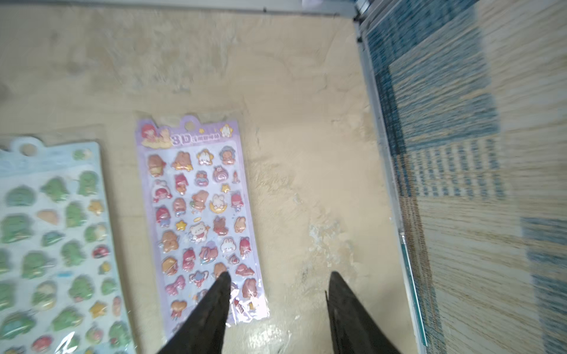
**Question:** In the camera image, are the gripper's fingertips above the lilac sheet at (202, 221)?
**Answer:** No

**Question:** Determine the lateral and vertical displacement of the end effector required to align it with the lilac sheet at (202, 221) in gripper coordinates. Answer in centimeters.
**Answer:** Left: 7.8 centimeters, down: 3.8 centimeters

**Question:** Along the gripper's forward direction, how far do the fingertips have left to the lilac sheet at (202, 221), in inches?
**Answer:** 3.7 inches

